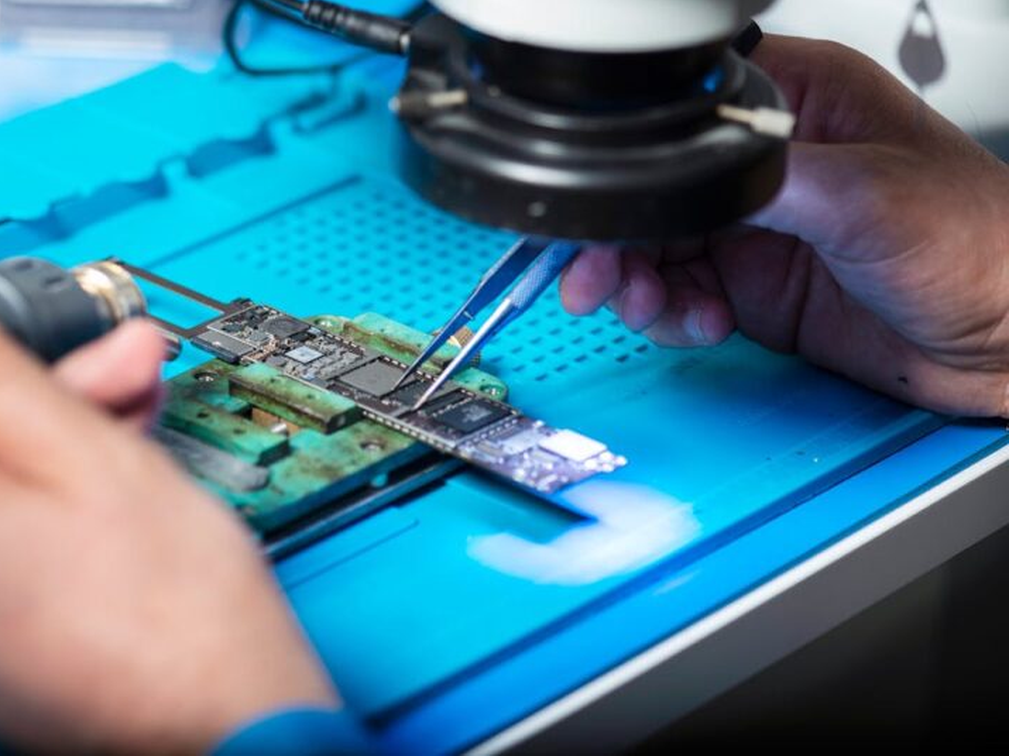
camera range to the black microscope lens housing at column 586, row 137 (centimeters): 57.2
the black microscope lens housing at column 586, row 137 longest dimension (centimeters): 7.6
